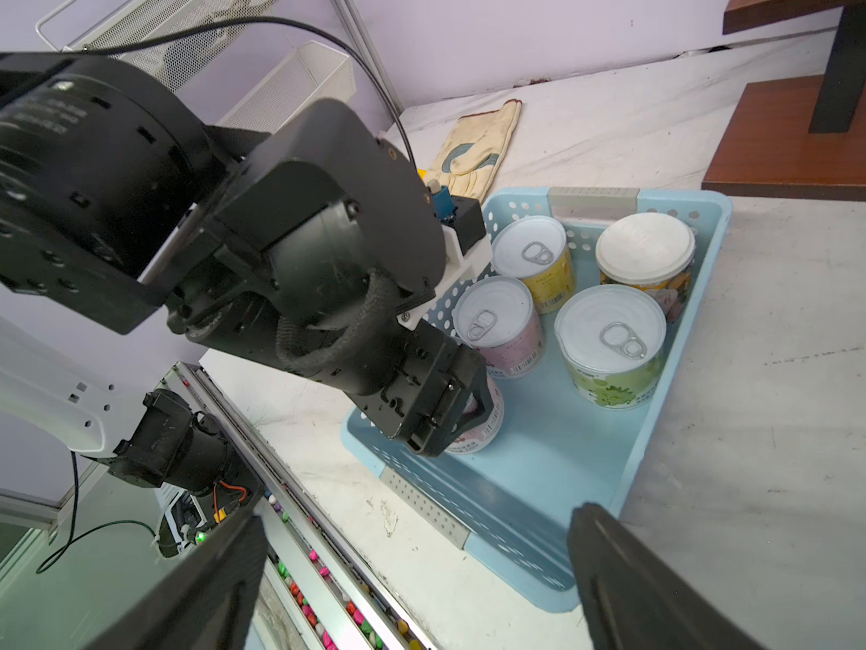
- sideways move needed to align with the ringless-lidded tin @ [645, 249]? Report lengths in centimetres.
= right: 17.9
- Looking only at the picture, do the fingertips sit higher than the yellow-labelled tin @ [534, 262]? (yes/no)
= no
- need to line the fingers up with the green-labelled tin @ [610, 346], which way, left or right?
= right
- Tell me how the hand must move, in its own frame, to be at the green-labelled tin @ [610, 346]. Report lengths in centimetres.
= right: 14.4 / down: 5.0 / forward: 17.1
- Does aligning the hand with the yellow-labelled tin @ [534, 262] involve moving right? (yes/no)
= yes
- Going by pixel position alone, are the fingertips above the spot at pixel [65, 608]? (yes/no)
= yes
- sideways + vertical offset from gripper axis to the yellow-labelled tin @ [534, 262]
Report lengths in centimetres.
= right: 11.3 / down: 2.4
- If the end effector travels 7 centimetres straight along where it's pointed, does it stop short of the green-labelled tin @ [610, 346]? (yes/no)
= yes
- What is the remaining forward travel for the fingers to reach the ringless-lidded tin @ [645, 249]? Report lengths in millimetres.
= 214
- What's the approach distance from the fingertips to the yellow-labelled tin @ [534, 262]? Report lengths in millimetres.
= 272
